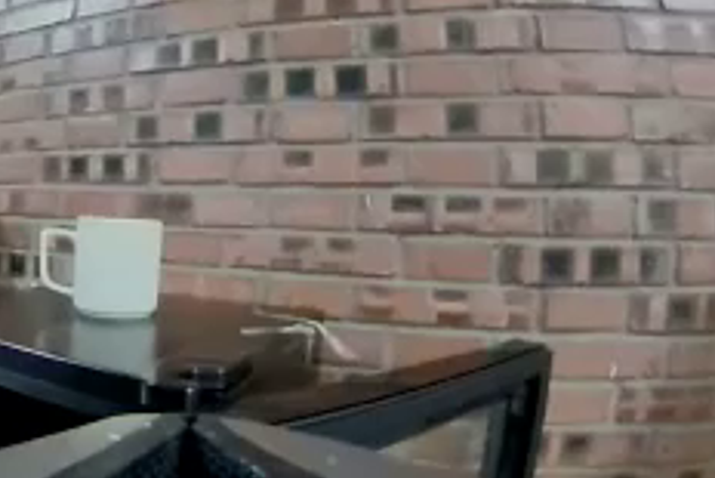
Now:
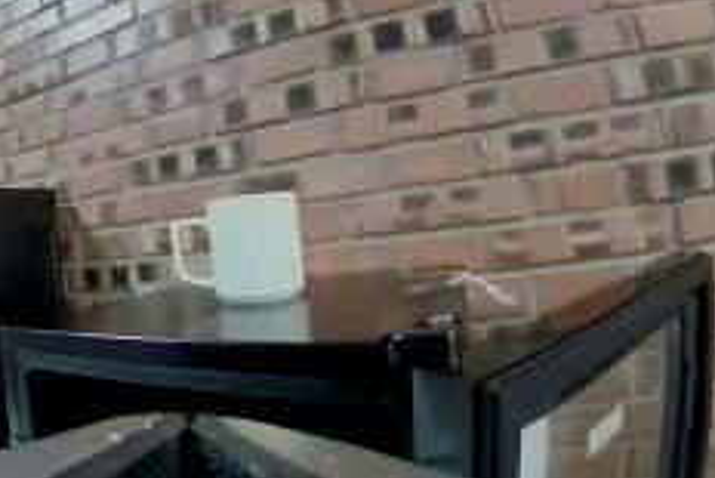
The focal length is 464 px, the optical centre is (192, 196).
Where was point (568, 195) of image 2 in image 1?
[439, 264]
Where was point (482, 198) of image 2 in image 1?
[357, 252]
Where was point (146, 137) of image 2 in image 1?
[63, 135]
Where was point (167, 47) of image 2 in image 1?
[98, 53]
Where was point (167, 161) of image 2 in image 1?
[78, 163]
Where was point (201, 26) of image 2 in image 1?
[132, 38]
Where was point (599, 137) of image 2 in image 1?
[480, 214]
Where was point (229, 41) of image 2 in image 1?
[154, 58]
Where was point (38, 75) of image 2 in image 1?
out of view
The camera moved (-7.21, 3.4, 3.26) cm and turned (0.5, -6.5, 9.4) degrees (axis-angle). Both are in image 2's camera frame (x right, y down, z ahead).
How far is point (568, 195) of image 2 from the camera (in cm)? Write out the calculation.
Match in image 1: (439, 264)
Lens distortion: too large to triangulate
Depth: about 48.2 cm
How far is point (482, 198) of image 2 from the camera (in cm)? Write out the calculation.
Match in image 1: (357, 252)
Lens distortion: too large to triangulate
Depth: about 53.7 cm
